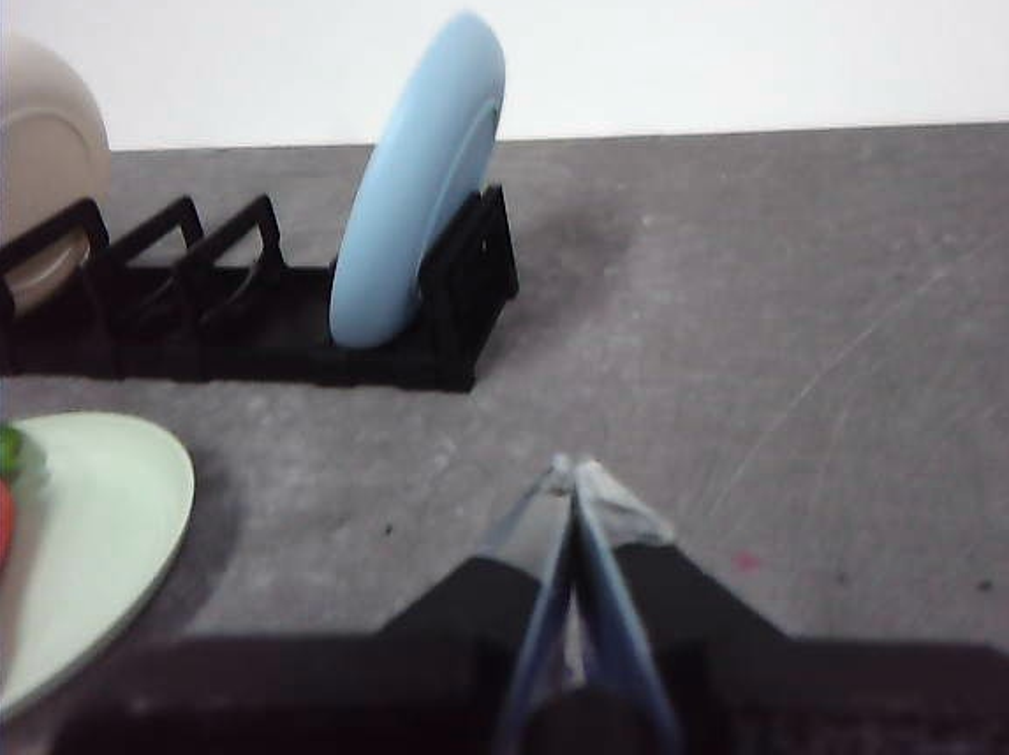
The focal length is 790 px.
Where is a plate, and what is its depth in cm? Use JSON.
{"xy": [430, 157], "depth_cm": 36.5}
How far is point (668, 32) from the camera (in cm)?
73.1
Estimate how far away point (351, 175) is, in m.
0.76
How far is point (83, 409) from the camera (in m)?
0.47
